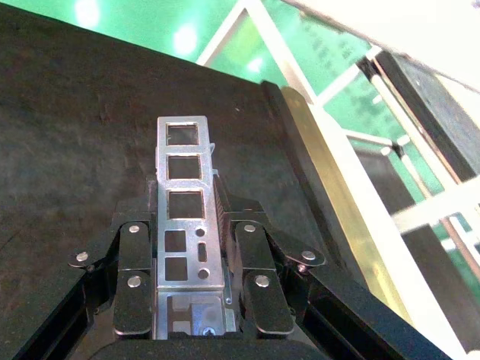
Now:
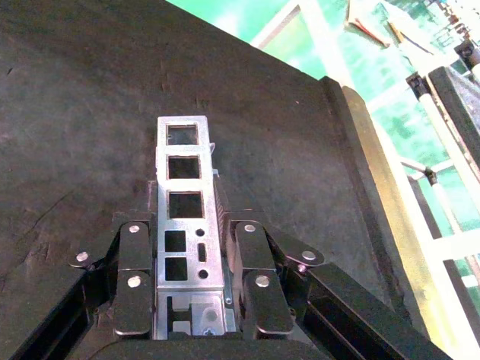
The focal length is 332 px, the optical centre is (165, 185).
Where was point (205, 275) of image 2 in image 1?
moved
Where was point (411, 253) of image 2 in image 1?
[357, 235]
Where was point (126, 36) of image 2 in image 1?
[61, 76]
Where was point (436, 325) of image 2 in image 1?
[384, 298]
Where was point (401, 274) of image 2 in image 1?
[349, 257]
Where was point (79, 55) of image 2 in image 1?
[15, 102]
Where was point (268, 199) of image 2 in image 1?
hidden
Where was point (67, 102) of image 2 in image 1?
[7, 149]
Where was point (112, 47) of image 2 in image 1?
[47, 89]
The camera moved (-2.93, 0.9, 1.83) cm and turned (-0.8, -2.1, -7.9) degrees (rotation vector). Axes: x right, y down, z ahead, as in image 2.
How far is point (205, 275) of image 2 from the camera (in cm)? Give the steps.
In image 1: it moved, so can't triangulate
Depth by eye: about 13.8 cm
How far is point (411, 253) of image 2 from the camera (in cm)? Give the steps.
In image 1: (357, 235)
Lens distortion: small
With the camera's turn undone = (357, 235) rotated by (0.8, 2.1, 7.9) degrees = (364, 259)
Disparity in x = 364 - 411 = -47 px
Pixels from centre = 364 - 165 = 199 px
Depth = (focal length * move right - pixels from centre * move ahead) / disparity = (332 * (-2.93) - 199 * 1.83) / (-47) = (-972.76 - 364.17) / (-47) = -1336.93 / (-47) = 28.4 cm
